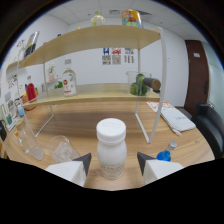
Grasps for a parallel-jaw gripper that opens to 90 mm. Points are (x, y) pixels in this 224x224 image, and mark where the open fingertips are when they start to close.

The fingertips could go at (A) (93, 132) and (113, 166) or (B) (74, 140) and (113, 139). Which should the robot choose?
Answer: A

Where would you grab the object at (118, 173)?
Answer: [[90, 144], [132, 143]]

